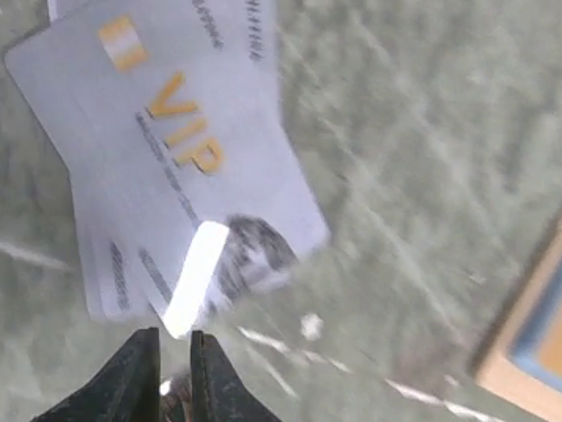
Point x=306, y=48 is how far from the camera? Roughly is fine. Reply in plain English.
186 mm.
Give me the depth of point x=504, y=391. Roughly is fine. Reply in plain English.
Roughly 241 mm.
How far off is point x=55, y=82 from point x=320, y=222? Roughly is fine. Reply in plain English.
Roughly 83 mm in a straight line.
